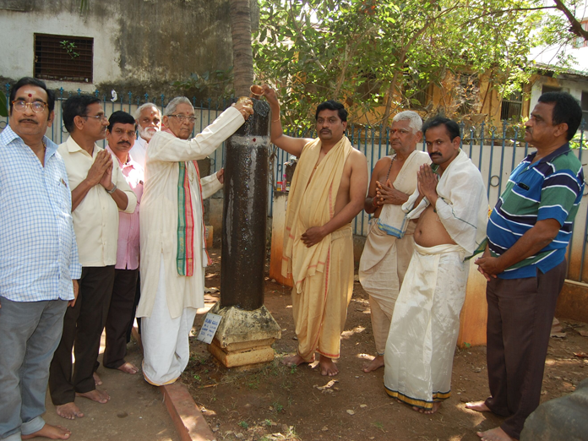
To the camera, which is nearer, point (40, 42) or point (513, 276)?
point (513, 276)

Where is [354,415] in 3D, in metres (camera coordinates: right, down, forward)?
(0.43, 1.39, 3.39)

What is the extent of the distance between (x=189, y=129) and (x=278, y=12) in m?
4.81

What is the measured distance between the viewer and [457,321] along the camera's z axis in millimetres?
3406

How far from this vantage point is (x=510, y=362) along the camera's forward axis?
3176 millimetres

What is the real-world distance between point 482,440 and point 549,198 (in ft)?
5.31

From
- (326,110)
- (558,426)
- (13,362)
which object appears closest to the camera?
(558,426)

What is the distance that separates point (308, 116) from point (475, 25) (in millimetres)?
5849

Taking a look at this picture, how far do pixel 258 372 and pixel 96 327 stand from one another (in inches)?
51.5

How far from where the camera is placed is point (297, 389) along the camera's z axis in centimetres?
370

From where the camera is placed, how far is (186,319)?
3.69 meters

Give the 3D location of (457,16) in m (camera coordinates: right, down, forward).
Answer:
(3.80, -4.75, 11.02)

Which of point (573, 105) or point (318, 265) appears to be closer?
point (573, 105)

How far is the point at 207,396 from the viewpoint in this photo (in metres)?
3.50

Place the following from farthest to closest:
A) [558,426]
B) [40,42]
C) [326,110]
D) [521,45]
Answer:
[521,45] → [40,42] → [326,110] → [558,426]

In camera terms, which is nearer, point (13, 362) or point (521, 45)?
point (13, 362)

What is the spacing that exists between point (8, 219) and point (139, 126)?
7.61 feet

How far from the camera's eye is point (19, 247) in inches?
102

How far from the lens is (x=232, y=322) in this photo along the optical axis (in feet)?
12.3

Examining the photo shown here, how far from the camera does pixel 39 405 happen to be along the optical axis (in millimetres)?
2895

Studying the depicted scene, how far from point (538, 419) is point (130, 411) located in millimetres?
2658

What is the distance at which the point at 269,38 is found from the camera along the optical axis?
25.9 feet

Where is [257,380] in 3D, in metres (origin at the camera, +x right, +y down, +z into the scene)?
(-0.29, 1.27, 3.75)
